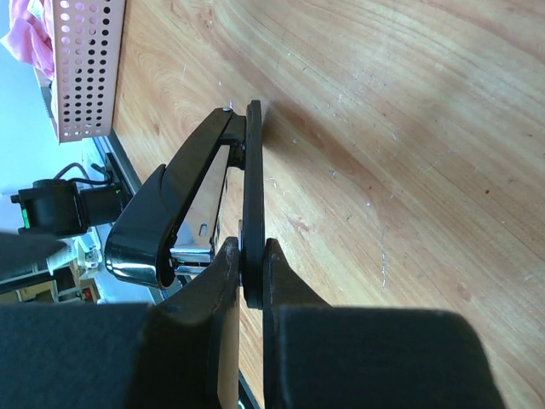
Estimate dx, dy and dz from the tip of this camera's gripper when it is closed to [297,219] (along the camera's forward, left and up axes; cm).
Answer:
(9.0, -2.6, 0.7)

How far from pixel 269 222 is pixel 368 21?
0.155 meters

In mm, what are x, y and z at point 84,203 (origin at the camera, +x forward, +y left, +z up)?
(511, 288, -1)

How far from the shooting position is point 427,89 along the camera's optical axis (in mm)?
153

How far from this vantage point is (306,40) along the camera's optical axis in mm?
203

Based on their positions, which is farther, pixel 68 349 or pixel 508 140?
pixel 508 140

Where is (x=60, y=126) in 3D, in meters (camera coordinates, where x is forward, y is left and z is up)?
(0.511, 0.327, 0.118)

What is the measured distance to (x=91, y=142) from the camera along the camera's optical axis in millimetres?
700

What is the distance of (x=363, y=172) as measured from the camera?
0.620 ft

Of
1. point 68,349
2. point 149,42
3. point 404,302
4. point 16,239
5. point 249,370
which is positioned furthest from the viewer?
point 149,42

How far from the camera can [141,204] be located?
146mm

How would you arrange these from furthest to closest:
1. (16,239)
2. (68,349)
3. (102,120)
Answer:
(102,120)
(16,239)
(68,349)

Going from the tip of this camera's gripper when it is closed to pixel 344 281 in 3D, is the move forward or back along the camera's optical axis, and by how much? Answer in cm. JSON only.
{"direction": "forward", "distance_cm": 6.5}

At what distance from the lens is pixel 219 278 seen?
0.096 metres

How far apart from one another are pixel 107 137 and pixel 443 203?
60.3 cm

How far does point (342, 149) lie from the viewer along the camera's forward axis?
0.645ft

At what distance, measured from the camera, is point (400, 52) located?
0.523 feet

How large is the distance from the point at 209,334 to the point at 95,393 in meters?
0.021

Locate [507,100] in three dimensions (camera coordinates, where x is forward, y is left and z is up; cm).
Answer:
(13.0, -9.4, 4.0)

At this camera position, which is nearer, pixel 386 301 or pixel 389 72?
pixel 389 72

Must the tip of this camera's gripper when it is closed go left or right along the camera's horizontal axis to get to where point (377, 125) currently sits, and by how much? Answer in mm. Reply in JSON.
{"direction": "right", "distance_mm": 64}

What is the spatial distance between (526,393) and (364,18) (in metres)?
0.191

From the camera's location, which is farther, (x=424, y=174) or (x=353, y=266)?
(x=353, y=266)

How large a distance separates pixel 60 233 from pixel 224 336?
517 mm

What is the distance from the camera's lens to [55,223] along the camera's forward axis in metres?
0.472

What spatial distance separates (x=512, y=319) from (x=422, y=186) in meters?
0.069

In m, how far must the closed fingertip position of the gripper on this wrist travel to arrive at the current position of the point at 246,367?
0.052
